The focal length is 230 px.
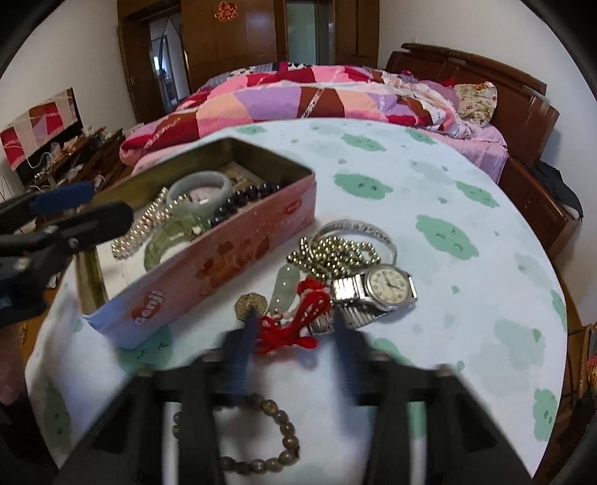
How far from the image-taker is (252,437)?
0.093m

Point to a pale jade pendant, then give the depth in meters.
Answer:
(285, 285), 0.159 meters

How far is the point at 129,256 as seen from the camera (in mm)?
173

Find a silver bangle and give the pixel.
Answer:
(355, 230)

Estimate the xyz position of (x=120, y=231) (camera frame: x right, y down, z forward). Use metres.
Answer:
(-0.089, -0.012, 0.095)

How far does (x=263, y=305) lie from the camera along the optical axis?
0.149 metres

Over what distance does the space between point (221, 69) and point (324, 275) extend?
3.352m

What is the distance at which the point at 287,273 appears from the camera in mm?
166

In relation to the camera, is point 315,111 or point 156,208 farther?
point 315,111

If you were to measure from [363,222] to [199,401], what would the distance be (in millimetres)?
179

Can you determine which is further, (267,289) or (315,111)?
(315,111)

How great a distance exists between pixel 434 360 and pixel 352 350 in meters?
0.081

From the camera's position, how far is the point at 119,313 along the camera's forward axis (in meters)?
0.101

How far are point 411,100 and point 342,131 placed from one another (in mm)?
921

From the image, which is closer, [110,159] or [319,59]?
[110,159]

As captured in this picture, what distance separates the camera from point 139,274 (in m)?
0.162

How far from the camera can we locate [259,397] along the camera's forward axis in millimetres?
108

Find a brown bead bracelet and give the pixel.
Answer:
(276, 440)

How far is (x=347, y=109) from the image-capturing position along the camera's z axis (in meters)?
0.750

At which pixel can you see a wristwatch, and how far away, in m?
[388, 287], 0.141 m

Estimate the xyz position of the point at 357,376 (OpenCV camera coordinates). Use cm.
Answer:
(2.3, 4.2, 6.9)
